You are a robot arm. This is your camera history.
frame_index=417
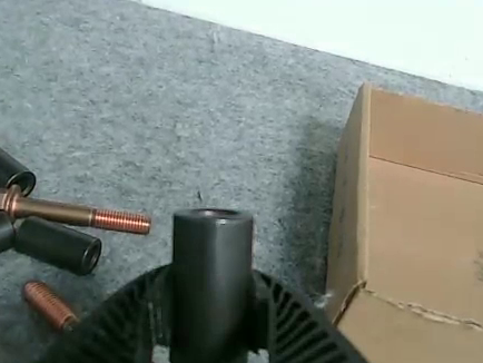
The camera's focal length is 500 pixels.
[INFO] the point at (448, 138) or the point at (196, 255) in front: the point at (196, 255)
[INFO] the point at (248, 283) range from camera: 5in
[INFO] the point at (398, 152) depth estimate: 13in
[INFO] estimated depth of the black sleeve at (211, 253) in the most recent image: 5in
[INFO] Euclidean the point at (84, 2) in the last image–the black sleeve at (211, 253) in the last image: 15in
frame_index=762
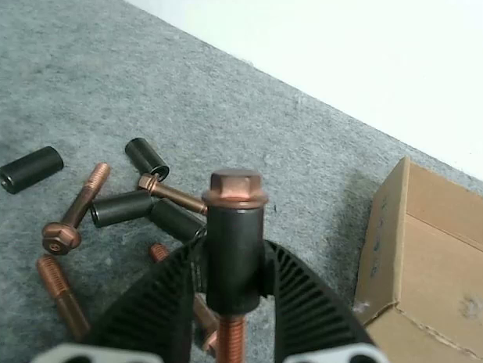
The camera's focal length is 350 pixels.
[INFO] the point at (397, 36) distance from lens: 15in
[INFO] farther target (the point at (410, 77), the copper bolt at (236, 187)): the point at (410, 77)
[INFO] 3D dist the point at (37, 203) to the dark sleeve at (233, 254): 7in
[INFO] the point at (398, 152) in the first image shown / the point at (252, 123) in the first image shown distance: 4in
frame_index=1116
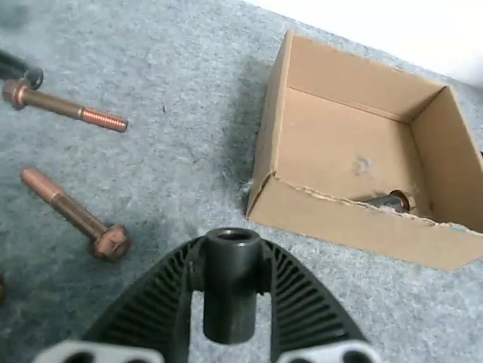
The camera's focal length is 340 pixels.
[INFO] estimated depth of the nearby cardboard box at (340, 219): 8in
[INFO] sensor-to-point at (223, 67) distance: 12in
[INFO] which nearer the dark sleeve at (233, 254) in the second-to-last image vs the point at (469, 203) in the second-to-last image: the dark sleeve at (233, 254) in the second-to-last image
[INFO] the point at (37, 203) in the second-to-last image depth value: 9in
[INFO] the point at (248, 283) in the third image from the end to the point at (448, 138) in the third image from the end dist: 9in
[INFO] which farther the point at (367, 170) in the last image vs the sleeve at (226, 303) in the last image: the point at (367, 170) in the last image
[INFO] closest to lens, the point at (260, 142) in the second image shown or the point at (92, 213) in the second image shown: the point at (92, 213) in the second image shown
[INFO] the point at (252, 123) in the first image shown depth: 13in
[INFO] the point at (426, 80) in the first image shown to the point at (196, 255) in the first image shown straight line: 15in
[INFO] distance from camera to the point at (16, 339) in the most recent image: 6in
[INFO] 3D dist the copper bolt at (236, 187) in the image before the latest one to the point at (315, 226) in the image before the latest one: 7in
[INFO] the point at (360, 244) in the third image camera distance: 9in
